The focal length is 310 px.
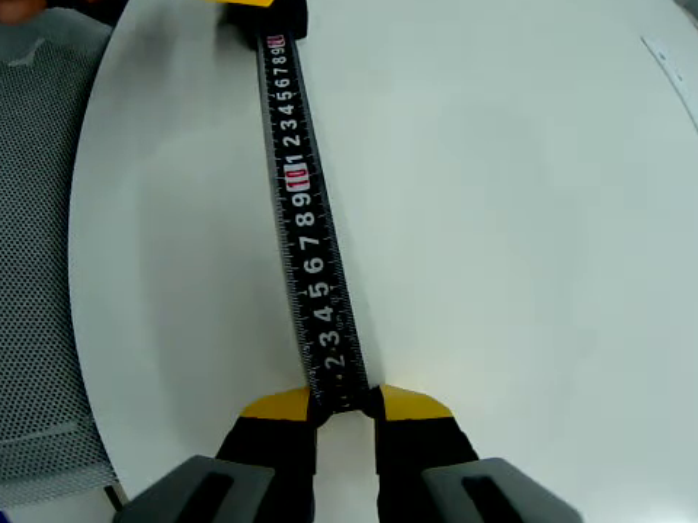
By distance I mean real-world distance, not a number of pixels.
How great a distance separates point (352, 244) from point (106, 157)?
0.598ft

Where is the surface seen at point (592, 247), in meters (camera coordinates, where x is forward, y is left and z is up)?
(0.130, -0.134, 0.005)

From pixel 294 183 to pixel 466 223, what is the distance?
0.08 metres

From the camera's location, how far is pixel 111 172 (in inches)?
6.03

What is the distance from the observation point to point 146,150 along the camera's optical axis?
15.3 cm

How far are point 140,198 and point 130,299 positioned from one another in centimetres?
6.0

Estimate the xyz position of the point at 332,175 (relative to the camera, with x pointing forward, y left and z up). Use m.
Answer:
(0.142, 0.008, 0.041)

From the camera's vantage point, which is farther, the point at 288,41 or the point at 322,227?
the point at 288,41

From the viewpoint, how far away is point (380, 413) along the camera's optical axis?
0.09 meters

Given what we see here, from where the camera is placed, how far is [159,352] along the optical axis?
136 millimetres

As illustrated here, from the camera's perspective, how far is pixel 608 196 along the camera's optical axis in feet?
0.43

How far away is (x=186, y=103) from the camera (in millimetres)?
155

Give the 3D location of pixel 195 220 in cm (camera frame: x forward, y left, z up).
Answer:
(14.4, 7.9, 2.1)

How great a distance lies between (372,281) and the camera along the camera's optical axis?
5.32 inches

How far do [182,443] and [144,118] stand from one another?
204 millimetres

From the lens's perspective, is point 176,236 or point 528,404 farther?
point 176,236

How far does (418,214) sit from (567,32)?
225mm

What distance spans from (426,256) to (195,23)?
0.25 meters

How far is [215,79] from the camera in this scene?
0.16 m

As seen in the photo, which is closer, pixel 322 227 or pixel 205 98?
pixel 322 227

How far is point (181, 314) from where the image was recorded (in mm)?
138
